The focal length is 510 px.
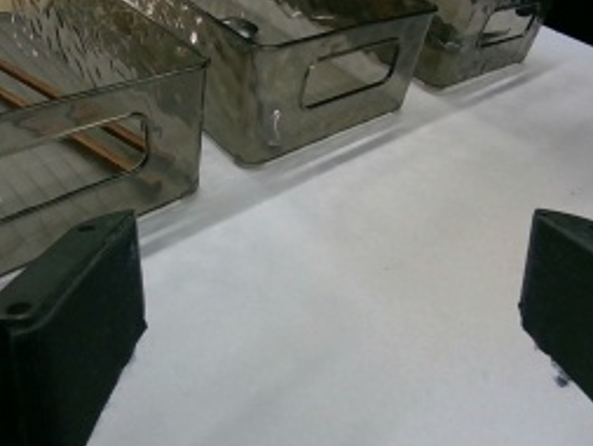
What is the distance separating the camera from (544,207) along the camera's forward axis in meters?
0.315

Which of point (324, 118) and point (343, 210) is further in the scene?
point (324, 118)

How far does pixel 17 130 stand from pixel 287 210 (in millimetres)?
138

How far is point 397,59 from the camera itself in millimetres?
327

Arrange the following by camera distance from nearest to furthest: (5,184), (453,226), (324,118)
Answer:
(5,184) < (453,226) < (324,118)

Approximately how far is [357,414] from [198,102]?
15.0 centimetres

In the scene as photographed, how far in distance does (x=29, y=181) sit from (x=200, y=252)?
9.7 cm

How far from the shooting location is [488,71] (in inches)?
17.35

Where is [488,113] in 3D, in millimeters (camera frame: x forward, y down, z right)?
(393, -85, 150)

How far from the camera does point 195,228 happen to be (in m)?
0.255

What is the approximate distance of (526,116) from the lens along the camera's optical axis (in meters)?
0.400

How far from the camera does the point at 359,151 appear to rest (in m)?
0.328

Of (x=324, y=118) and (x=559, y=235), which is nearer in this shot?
(x=559, y=235)

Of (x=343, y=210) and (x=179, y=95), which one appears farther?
(x=343, y=210)

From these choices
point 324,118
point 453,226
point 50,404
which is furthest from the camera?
point 324,118

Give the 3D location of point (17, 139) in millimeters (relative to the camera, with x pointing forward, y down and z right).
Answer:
(180, -30, -100)

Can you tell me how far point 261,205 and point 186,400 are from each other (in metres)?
0.116

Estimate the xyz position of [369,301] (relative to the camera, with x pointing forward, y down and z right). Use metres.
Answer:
(0.238, 0.036, 0.034)

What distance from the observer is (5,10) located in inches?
15.03

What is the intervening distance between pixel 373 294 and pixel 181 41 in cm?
14.9

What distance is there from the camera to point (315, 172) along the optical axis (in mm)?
304

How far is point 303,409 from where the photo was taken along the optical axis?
0.194 m

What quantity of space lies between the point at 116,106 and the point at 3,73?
0.179 metres
